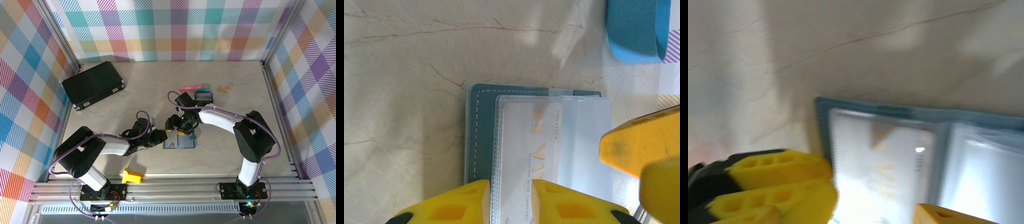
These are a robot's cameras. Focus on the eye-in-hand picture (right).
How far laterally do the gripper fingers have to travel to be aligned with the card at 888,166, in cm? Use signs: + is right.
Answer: 2.3
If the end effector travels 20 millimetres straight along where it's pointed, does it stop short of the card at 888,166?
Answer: yes
